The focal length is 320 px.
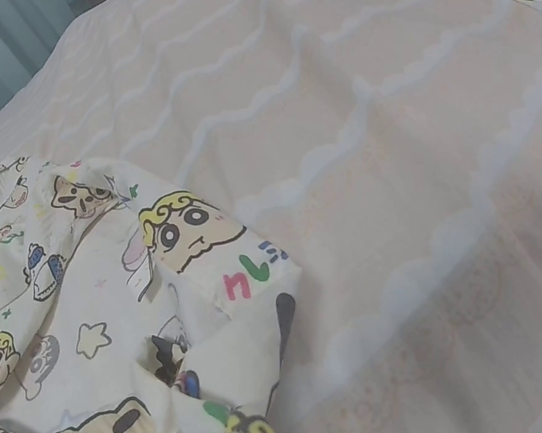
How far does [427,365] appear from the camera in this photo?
98mm

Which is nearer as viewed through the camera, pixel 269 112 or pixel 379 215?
pixel 379 215

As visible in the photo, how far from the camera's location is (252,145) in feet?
0.640

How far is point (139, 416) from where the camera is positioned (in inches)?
3.69

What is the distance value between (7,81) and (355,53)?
1585mm

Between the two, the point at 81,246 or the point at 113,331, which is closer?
the point at 113,331

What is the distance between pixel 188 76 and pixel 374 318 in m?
0.247

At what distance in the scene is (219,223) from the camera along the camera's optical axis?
0.429ft

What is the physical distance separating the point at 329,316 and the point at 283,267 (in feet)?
0.084

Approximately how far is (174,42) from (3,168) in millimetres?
240

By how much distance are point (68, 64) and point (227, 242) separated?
2.013 feet

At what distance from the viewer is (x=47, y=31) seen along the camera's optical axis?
1230 millimetres

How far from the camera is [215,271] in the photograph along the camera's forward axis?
11.1cm

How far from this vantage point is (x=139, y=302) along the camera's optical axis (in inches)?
5.69

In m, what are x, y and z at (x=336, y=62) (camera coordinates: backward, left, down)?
(-0.211, -0.045, -0.102)

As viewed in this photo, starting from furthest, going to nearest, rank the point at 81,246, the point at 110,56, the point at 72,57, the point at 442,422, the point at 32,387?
1. the point at 72,57
2. the point at 110,56
3. the point at 81,246
4. the point at 32,387
5. the point at 442,422

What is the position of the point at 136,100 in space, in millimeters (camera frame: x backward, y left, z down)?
(-295, 125, -118)

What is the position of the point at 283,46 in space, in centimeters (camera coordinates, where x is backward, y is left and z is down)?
(-25.0, -1.3, -13.5)

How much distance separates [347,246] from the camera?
134 millimetres

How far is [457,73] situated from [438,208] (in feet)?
0.437

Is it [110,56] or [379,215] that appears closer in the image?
[379,215]

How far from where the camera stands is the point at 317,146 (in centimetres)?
17.9

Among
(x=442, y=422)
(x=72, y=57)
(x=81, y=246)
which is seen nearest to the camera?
(x=442, y=422)
